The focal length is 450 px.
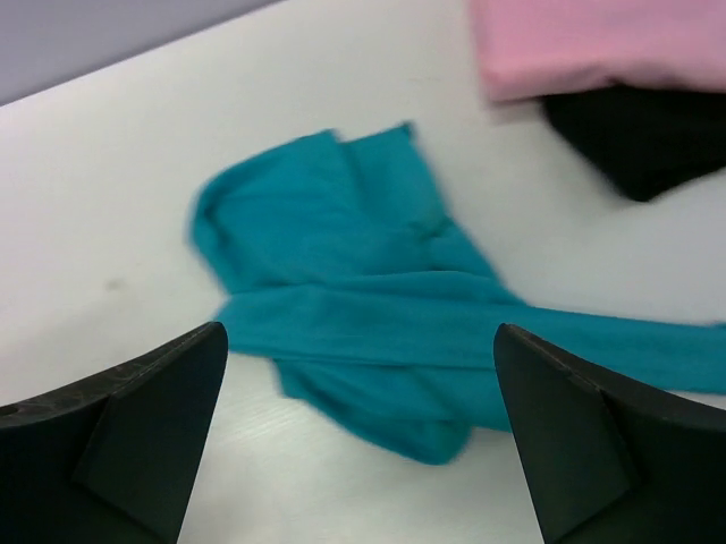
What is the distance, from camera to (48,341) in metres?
0.398

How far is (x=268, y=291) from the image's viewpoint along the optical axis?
1.174ft

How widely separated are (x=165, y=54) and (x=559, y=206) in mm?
440

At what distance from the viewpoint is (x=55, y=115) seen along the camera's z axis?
47.5 cm

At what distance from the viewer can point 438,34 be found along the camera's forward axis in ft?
1.506

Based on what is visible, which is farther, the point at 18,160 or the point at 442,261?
the point at 18,160

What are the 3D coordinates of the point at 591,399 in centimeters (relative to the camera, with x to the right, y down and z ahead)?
(4.4, 2.4, 8.4)

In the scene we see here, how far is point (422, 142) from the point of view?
1.387ft

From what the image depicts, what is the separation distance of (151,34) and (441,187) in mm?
366

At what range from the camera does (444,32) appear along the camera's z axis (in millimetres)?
459

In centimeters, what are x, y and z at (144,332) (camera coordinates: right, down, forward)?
(-19.1, 5.5, 39.2)

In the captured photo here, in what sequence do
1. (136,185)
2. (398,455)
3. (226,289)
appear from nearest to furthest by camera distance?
1. (398,455)
2. (226,289)
3. (136,185)

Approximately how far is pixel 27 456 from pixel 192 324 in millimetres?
343

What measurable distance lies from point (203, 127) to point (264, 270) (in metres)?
0.182

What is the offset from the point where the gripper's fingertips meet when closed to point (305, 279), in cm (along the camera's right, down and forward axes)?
(-4.1, -1.2, 20.7)

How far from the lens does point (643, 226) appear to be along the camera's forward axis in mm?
379

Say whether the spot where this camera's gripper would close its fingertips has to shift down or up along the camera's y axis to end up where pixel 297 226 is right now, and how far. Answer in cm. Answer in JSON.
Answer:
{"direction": "up", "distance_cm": 5.7}

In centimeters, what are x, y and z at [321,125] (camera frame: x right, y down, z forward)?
(-3.8, -14.3, 43.9)

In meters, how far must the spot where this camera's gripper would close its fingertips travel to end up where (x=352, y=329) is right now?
0.202

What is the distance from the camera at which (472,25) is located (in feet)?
1.503

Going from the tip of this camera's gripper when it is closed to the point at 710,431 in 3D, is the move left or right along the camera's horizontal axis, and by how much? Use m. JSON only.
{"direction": "right", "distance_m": 0.047}

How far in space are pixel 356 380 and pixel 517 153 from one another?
25.2 centimetres

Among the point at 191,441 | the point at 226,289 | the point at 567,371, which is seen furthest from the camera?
the point at 226,289

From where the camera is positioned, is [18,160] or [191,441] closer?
[191,441]

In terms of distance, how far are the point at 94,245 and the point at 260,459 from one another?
257 millimetres

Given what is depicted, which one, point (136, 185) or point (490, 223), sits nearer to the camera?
point (490, 223)

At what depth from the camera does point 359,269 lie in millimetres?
358
